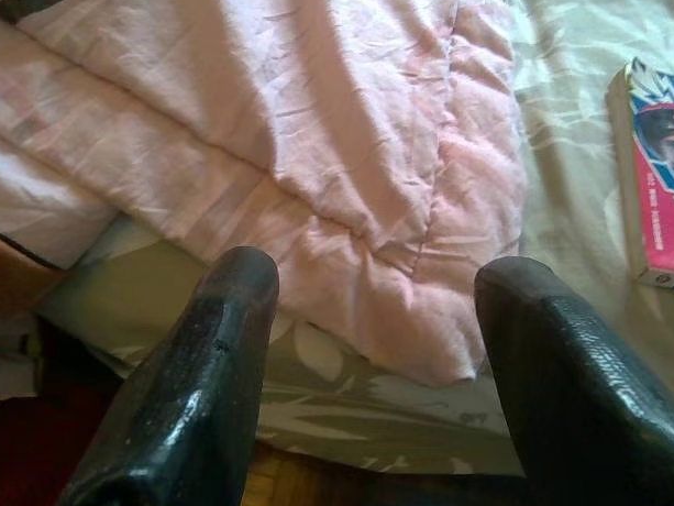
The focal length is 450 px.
Give the depth of the spot at pixel column 353, row 425 relative to the camera. In m, please. Return JSON. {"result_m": 0.307}
Say how far the spot at pixel column 421, row 252 is from the spot at pixel column 319, row 319. In m, please. Return JSON. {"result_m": 0.060}
For the spot at pixel column 542, row 90 and the spot at pixel column 421, row 252, which is farther from the camera? Return JSON. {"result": "spot at pixel column 542, row 90"}
